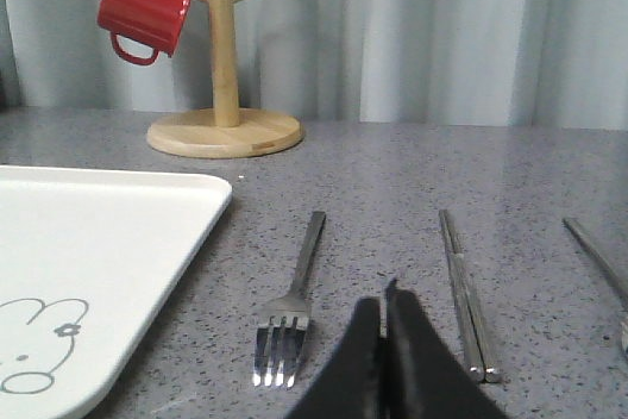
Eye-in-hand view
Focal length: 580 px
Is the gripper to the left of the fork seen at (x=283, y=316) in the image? nope
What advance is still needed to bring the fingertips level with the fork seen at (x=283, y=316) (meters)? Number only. 0.158
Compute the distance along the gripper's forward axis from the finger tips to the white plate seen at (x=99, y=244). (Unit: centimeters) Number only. 22.9
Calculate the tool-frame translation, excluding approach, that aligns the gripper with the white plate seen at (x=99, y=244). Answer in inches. left: 7.0, down: 3.8
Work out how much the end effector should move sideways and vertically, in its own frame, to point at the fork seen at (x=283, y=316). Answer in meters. left: 0.052, down: 0.101
